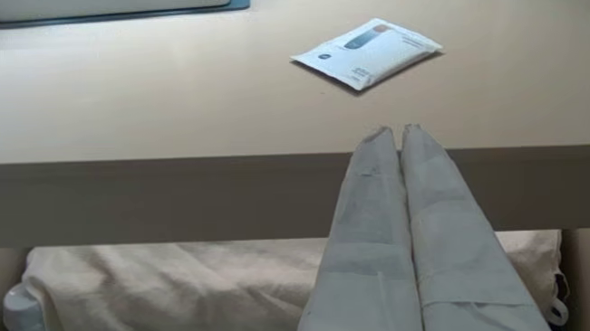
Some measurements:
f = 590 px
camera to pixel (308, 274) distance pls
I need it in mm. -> 789 mm.
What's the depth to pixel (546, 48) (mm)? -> 590 mm.
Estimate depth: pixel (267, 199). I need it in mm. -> 510 mm.
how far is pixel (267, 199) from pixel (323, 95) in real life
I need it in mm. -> 113 mm.
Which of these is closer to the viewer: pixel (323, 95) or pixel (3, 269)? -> Pixel (323, 95).
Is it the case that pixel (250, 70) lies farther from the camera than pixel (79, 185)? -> Yes.
